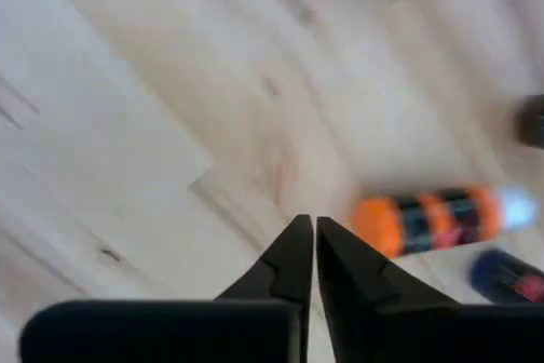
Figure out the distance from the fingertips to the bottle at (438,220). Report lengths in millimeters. 113
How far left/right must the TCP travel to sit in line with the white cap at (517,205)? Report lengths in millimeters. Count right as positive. +136
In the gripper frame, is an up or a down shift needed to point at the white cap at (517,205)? down
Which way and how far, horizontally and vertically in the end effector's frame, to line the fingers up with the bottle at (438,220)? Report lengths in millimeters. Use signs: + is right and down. [+75, +38]
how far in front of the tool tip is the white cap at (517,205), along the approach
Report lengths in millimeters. 101
